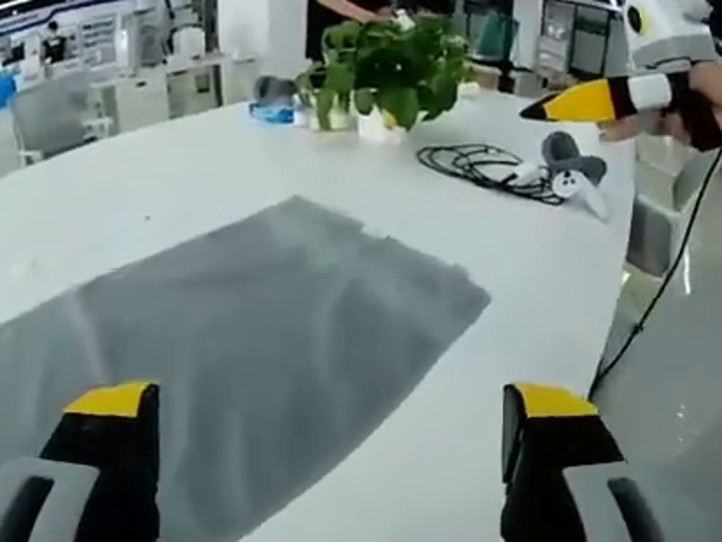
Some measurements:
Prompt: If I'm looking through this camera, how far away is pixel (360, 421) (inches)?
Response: 10.8 in

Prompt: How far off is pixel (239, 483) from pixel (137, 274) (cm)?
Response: 28.8 cm

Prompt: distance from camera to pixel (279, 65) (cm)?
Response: 281.8 cm

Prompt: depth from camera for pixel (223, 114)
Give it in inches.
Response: 39.2 in

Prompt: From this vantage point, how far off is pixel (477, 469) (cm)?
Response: 24.3 cm

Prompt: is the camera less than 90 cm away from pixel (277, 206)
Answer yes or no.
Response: yes

